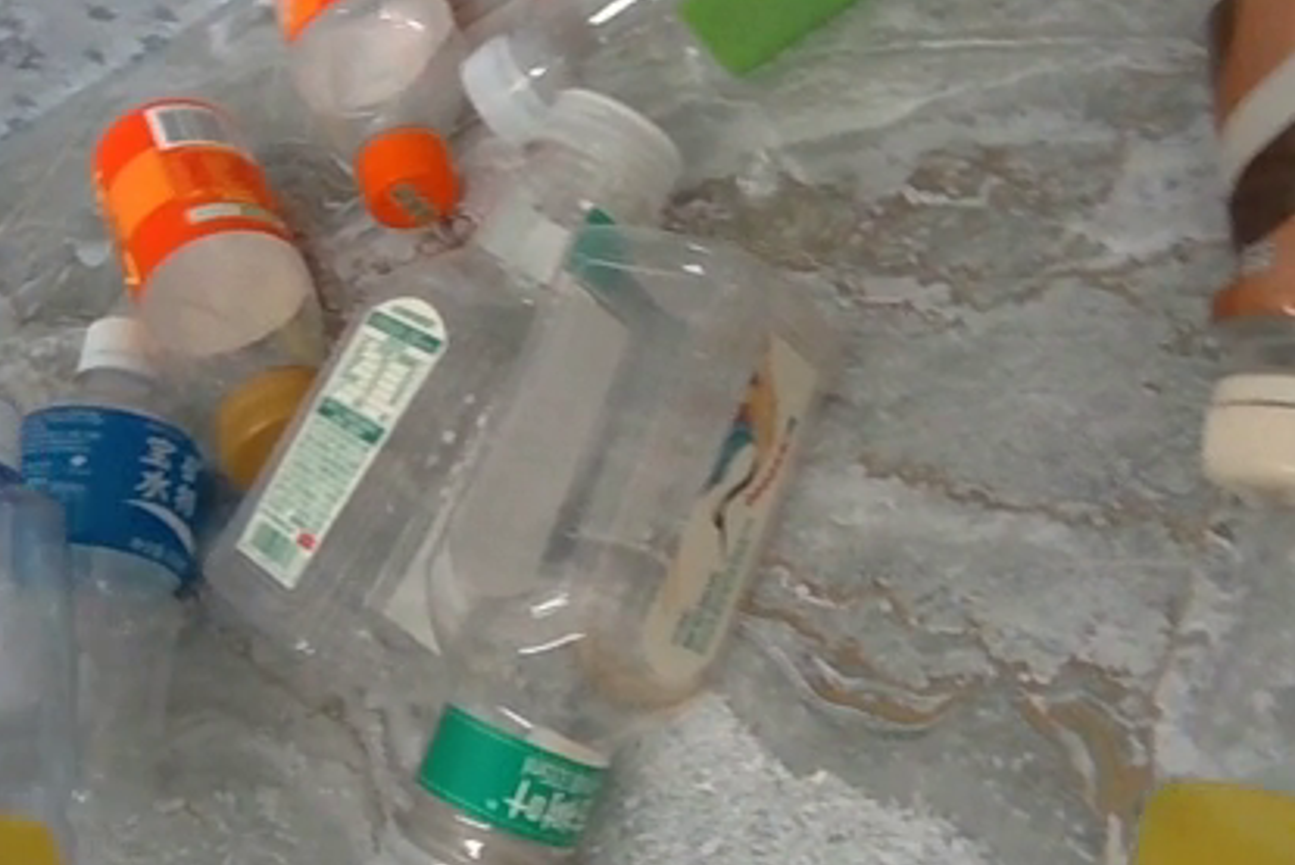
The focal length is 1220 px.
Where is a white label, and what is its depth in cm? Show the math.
Location: (379, 373)
Endpoints: (258, 563), (423, 301)
Apparent span = √((423 − 258)² + (563 − 301)²) = 310 px
Actual span ≈ 7.7 cm
Depth = focal length × actual span / apparent span = 1220 × 7.7 / 310 = 30.3 cm
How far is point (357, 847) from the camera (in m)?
0.330
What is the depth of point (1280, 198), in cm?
21.3
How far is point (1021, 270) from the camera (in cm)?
27.9
